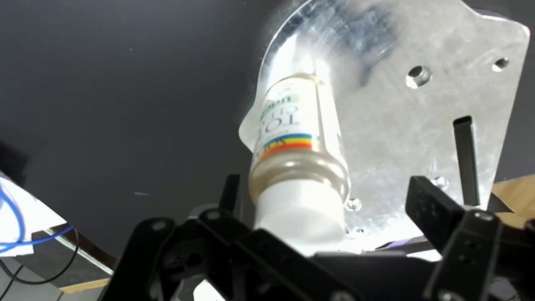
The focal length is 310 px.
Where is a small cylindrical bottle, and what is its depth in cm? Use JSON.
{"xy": [299, 184], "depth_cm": 12.9}
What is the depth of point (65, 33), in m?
0.214
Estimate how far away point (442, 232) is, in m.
0.128
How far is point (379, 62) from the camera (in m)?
0.191
